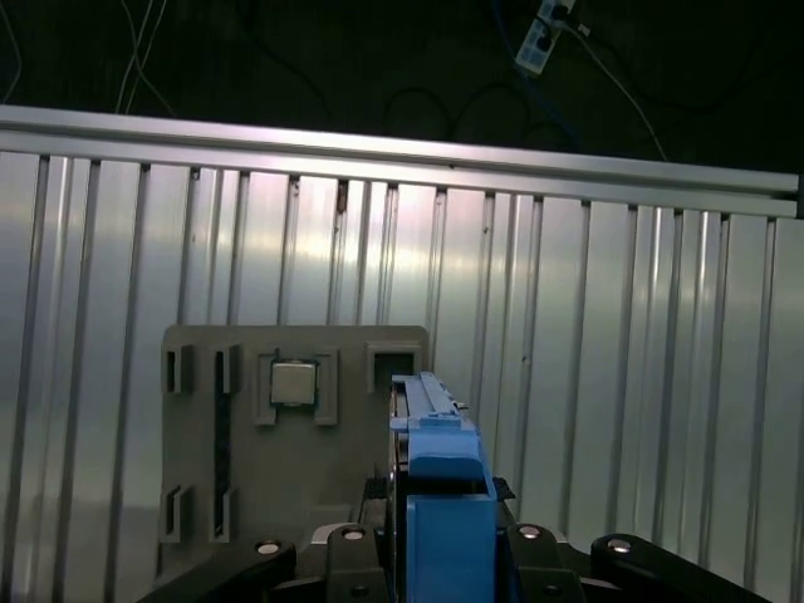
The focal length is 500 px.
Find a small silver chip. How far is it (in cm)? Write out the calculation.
Location: (294, 382)
Edges: (293, 406), (295, 361)
Size in pixels = √((295 − 293)² + (406 − 361)²) = 45 px
Physical size ≈ 3.4 cm
Distance from the camera = focal length × physical size / size in pixels = 500 × 3.4 / 45 = 37.8 cm
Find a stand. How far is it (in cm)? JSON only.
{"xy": [212, 504], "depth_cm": 36.7}
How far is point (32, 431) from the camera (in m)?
0.39
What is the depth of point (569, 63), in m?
1.27
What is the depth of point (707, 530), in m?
0.41
